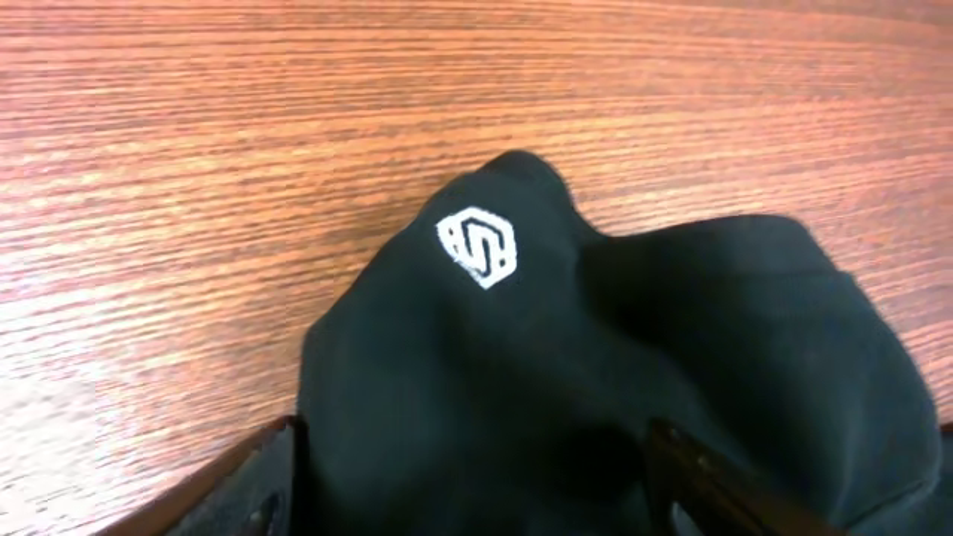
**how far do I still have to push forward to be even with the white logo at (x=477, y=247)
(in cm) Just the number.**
3.8

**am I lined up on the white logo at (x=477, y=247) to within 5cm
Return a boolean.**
true

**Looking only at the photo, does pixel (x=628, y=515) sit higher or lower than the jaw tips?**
lower

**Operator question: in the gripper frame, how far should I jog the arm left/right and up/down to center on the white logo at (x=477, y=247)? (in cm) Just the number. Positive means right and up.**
0.1, 2.5

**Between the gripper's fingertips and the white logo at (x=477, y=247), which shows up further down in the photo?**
the gripper's fingertips

